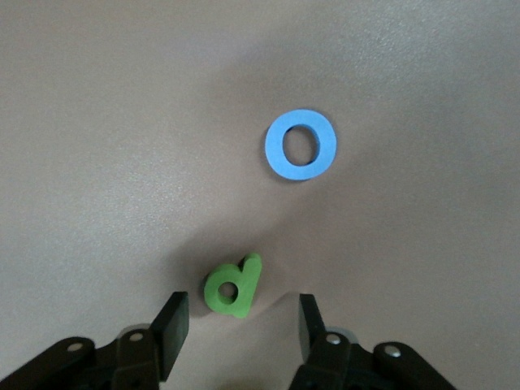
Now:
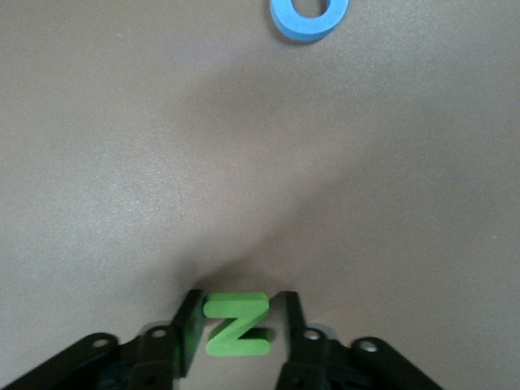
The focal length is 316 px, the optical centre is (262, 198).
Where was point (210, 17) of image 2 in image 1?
[211, 161]
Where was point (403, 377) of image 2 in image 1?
on the gripper
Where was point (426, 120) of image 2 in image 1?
[410, 245]
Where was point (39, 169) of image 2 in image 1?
[61, 291]
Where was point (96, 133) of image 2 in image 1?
[111, 261]
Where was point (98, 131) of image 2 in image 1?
[113, 259]
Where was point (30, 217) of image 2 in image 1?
[54, 331]
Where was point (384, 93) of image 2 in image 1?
[371, 222]
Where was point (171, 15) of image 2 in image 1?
[176, 159]
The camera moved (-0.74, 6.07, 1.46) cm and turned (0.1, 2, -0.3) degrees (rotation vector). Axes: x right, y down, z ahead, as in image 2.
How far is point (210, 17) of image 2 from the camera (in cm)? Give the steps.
Match in image 1: (211, 161)
Lens distortion: small
Without the rotation = (211, 161) rotated by (-0.1, -2, 0.3) degrees = (200, 161)
Shift in y = 161 − 17 = 144 px
Pixels from centre = 161 − 198 = -37 px
Depth = (focal length × move down − pixels from centre × move ahead) / shift = (316 × 6.07 − (-37) × 1.46) / 144 = (1918.12 − (-54.02)) / 144 = 1972.14 / 144 = 13.7 cm
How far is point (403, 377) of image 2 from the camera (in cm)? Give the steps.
Match in image 1: it moves with the camera, so can't triangulate
Depth by eye ≈ 9.3 cm
